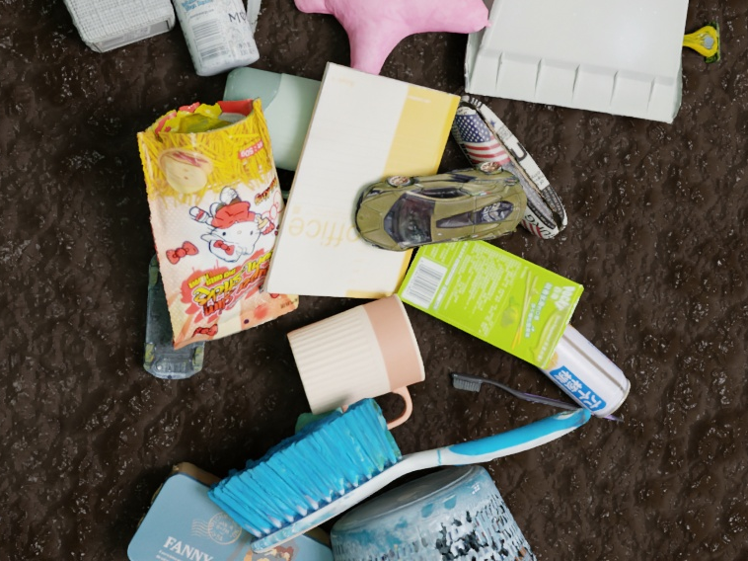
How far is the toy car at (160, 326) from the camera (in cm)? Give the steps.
Edges: (155, 255), (148, 373)
True size parallel to the image plane ~ 10.6 cm
Size in pixels = sqrt((155 - 148)**2 + (373 - 255)**2) = 118 px
Focal length ~ 910 px
Depth = focal length * true size / size in pixels = 910 * 10.6 / 118 = 81.7 cm
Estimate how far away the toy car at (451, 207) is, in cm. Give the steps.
Edges: (355, 220), (526, 197)
True size parallel to the image plane ~ 15.6 cm
Size in pixels = sqrt((526 - 355)**2 + (220 - 197)**2) = 173 px
Depth = focal length * true size / size in pixels = 910 * 15.6 / 173 = 82.1 cm
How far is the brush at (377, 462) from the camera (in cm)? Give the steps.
Edges: (251, 547), (591, 414)
True size parallel to the image plane ~ 30.8 cm
Size in pixels = sqrt((591 - 251)**2 + (547 - 414)**2) = 365 px
Depth = focal length * true size / size in pixels = 910 * 30.8 / 365 = 76.8 cm
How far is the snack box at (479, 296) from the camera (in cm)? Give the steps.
Edges: (414, 256), (566, 328)
True size parallel to the image plane ~ 15.8 cm
Size in pixels = sqrt((566 - 414)**2 + (328 - 256)**2) = 168 px
Depth = focal length * true size / size in pixels = 910 * 15.8 / 168 = 85.6 cm
